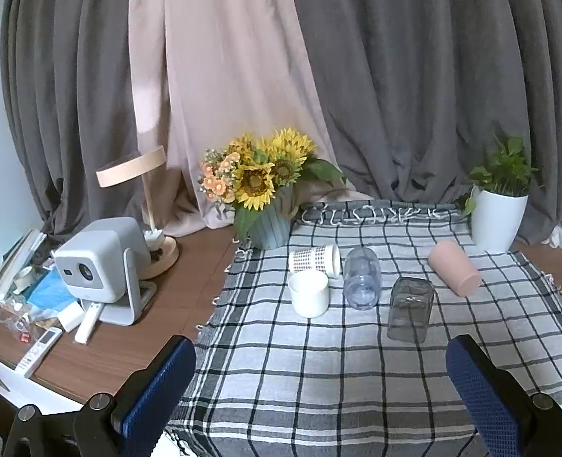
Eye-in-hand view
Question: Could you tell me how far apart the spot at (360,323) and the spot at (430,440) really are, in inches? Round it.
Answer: about 9 in

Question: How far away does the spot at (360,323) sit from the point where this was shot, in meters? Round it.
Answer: about 0.48 m

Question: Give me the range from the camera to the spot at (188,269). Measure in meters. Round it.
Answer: about 0.72 m

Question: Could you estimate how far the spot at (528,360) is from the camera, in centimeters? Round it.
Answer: about 32 cm

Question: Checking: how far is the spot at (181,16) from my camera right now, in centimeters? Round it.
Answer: about 60 cm

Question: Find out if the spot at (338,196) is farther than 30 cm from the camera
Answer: yes

